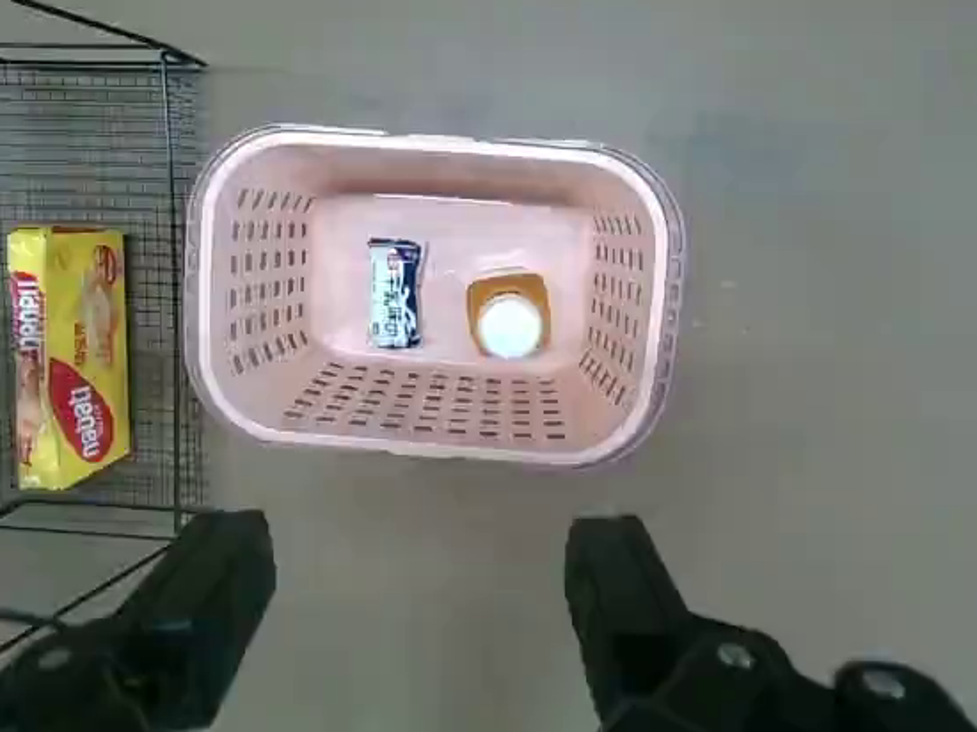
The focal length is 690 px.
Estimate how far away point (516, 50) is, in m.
0.560
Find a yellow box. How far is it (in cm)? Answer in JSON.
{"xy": [66, 350], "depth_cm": 53.0}
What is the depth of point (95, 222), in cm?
59.5
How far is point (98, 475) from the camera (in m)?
0.621
